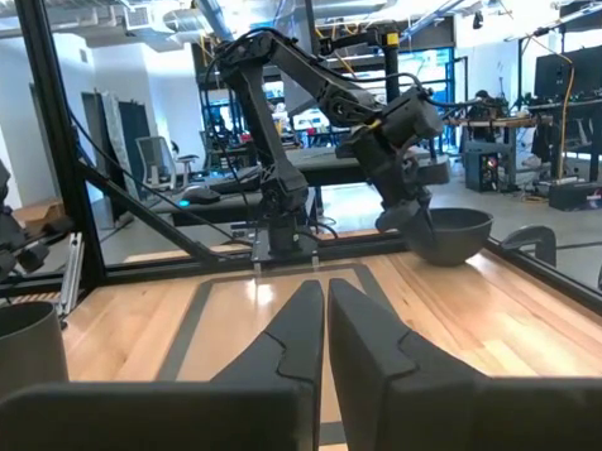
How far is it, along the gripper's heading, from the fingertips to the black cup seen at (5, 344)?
6.1 in

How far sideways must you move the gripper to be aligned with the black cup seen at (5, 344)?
left 8.8 in

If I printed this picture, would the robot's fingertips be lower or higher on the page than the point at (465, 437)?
higher

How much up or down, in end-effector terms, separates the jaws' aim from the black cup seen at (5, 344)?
down 5.3 in

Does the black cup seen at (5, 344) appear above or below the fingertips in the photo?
below

